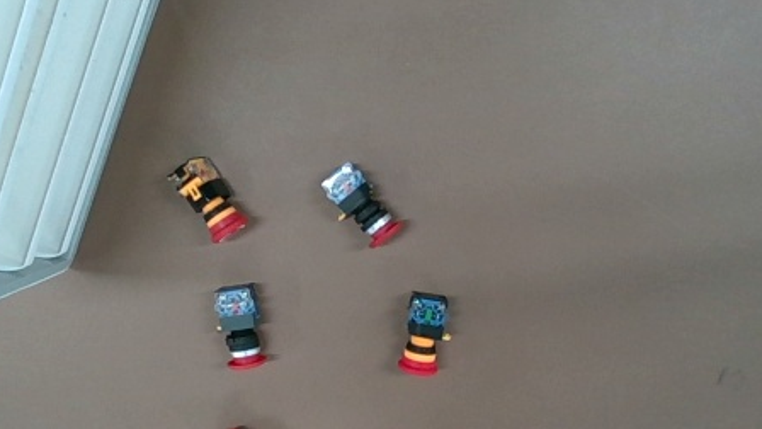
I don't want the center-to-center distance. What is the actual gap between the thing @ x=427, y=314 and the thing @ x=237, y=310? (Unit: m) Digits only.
0.130
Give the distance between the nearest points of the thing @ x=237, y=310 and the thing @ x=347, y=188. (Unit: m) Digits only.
0.102
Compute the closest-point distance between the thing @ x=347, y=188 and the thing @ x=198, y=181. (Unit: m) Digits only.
0.075
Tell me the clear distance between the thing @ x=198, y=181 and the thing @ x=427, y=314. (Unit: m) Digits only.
0.165
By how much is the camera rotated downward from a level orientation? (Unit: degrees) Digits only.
84
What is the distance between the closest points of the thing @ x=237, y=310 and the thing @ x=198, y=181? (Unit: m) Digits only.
0.043
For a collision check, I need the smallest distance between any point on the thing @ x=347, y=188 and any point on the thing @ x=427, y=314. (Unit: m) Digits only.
0.052
